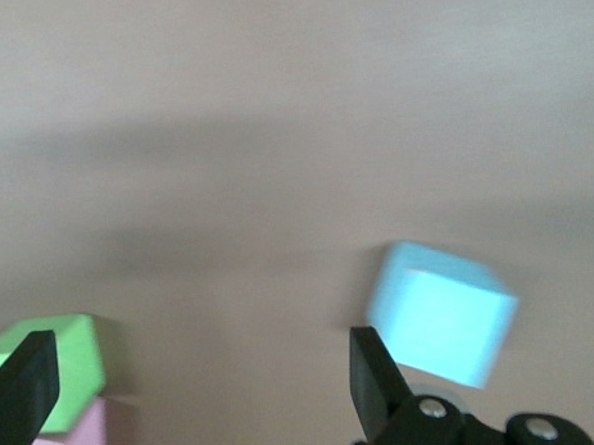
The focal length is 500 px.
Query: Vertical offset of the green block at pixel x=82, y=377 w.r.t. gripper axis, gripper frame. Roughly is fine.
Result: Down by 0.14 meters
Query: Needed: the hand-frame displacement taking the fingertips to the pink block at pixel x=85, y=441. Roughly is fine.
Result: Left by 0.10 meters, down by 0.18 meters, forward by 0.19 meters
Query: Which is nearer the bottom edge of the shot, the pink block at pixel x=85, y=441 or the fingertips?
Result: The pink block at pixel x=85, y=441
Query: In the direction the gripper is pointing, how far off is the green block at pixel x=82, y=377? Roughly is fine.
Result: 0.20 meters
